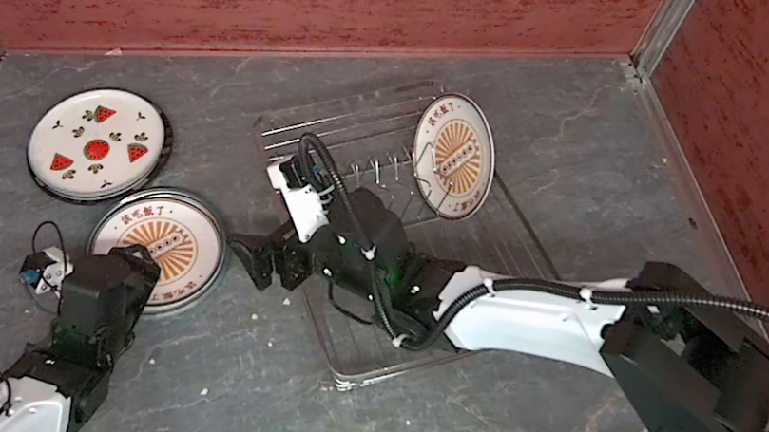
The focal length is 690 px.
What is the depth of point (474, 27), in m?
1.236
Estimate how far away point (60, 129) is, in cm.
110.0
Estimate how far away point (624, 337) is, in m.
0.481
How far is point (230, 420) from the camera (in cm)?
84.1
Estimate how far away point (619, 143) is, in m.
1.135
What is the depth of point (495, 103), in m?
1.186
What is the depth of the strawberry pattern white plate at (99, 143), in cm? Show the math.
Physical span ≈ 22.1 cm
Endpoints: (28, 143), (170, 143)
Apparent span = 170 − 28 = 142 px
Depth = focal length × physical span / apparent span = 690 × 22.1 / 142 = 107.4 cm
